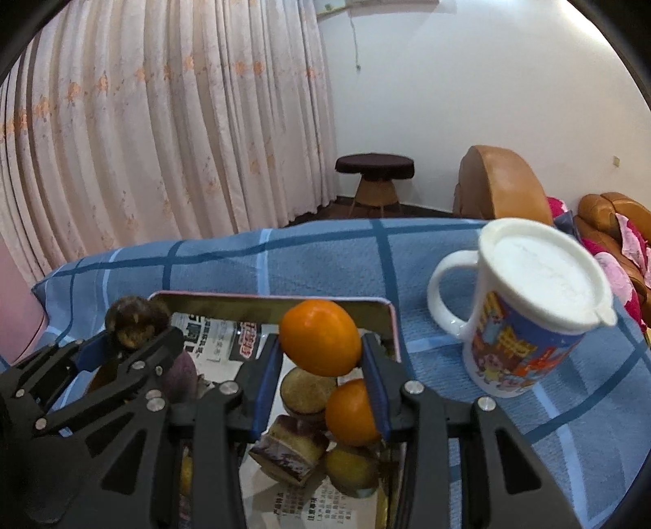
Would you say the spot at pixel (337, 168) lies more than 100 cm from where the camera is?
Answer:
yes
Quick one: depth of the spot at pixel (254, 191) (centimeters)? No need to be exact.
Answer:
151 cm
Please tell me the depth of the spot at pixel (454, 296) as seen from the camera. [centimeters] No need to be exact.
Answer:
18 cm
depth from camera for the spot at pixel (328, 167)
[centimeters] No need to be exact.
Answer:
218 cm
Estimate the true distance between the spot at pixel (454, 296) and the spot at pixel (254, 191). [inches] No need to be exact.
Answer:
61 in
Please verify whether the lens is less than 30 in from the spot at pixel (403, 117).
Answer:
no
